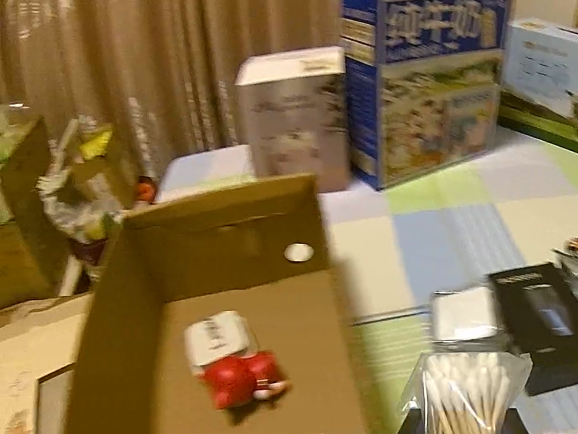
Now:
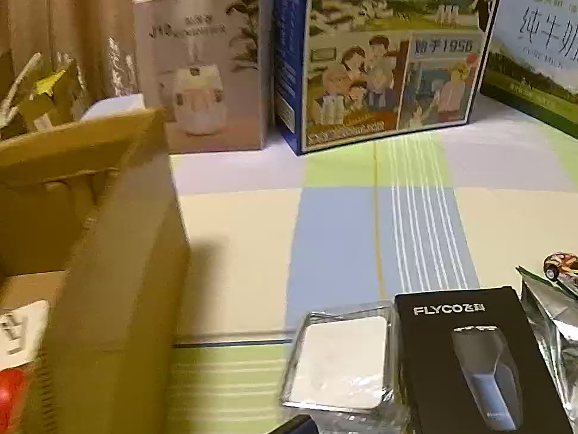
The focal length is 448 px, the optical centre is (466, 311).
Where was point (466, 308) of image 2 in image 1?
[529, 276]
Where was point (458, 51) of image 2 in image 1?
[480, 101]
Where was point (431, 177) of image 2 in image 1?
[477, 197]
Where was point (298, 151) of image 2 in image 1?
[378, 188]
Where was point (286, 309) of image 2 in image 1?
[412, 294]
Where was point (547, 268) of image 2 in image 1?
[569, 248]
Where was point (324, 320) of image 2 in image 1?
[444, 295]
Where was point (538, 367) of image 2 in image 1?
[576, 305]
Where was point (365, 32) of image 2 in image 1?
[418, 98]
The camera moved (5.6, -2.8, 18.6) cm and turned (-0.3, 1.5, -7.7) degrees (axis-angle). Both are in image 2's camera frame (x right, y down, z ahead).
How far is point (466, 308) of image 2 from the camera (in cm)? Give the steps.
Same point in image 1: (529, 276)
Lens distortion: small
With the camera's turn undone = (529, 276) rotated by (0.3, -1.5, 7.7) degrees = (521, 282)
Parallax in x = 521 - 466 = 55 px
Pixels from centre = 521 - 466 = 55 px
Depth = (focal length * move right - pixels from centre * move ahead) / parallax = (448 * 5.6 - 55 * 18.6) / 55 = (2508.8 - 1023) / 55 = 1485.8 / 55 = 27.0 cm
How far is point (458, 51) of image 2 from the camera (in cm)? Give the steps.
Same point in image 1: (480, 101)
Lens distortion: too large to triangulate
Depth by eye ~ 43.4 cm
